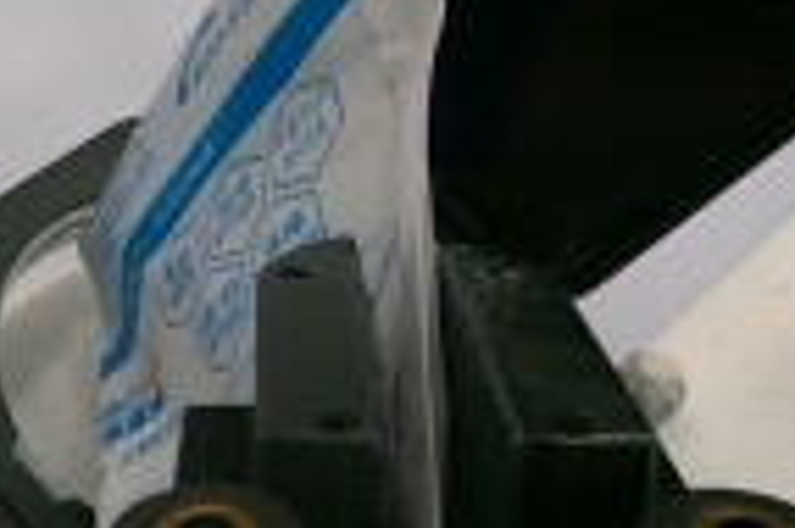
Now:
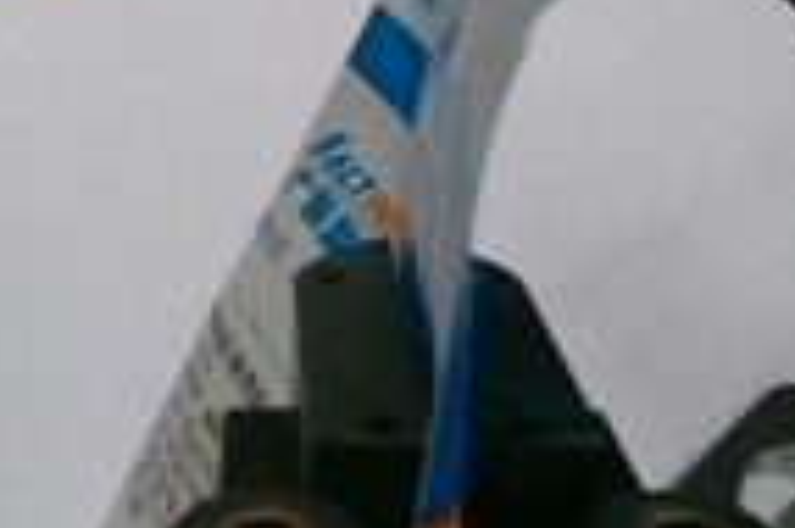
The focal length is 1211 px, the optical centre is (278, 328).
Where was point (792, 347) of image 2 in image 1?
hidden
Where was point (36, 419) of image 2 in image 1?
out of view
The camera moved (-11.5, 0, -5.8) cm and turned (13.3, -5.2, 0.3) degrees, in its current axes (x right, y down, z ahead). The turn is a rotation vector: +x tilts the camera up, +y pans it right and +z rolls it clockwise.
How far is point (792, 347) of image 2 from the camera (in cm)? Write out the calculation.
Same point in image 1: hidden, so can't triangulate
Depth ≈ 41.0 cm
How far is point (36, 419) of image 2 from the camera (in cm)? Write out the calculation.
Same point in image 1: out of view, so can't triangulate
Depth ≈ 29.1 cm
